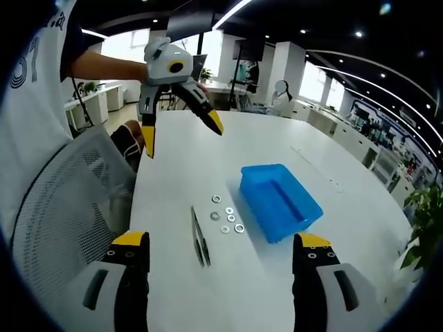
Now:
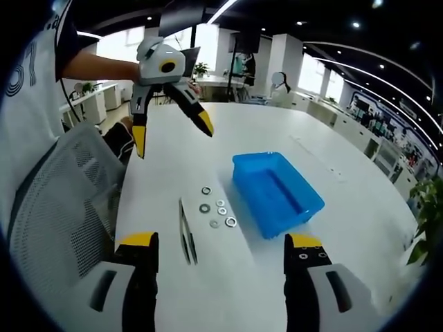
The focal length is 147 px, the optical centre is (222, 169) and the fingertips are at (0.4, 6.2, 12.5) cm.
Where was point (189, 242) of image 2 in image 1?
[203, 246]
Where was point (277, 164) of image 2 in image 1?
[281, 175]
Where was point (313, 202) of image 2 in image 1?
[313, 211]
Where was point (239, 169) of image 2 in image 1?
[246, 179]
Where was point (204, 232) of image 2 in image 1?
[215, 238]
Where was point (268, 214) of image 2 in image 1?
[274, 221]
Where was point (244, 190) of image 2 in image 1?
[251, 199]
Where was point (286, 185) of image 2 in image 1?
[288, 195]
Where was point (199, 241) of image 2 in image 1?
[211, 246]
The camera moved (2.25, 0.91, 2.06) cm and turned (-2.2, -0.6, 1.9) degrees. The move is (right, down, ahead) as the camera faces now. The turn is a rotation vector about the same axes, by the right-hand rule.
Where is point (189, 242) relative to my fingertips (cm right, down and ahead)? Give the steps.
In image 1: (203, 246)
Lens distortion: too large to triangulate
Estimated depth: about 19.6 cm
Right of the camera: about -4.9 cm
Down from the camera: about 10.9 cm
From the fingertips = (right, down, depth) - fingertips = (-4.9, 10.9, 19.6) - (0.4, 6.2, 12.5) = (-5.3, 4.7, 7.1) cm
Is that point where the fingertips would close? no
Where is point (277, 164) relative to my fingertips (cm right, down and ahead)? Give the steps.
In image 1: (281, 175)
Lens distortion: small
Without the rotation = (281, 175) rotated by (2.2, 0.6, -1.9) degrees = (283, 167)
Shift in x = 283 - 277 = 6 px, too small to triangulate
Estimated depth: about 32.6 cm
Right of the camera: about 12.9 cm
Down from the camera: about -1.2 cm
From the fingertips = (right, down, depth) - fingertips = (12.9, -1.2, 32.6) - (0.4, 6.2, 12.5) = (12.5, -7.4, 20.1) cm
Is that point where the fingertips would close? no
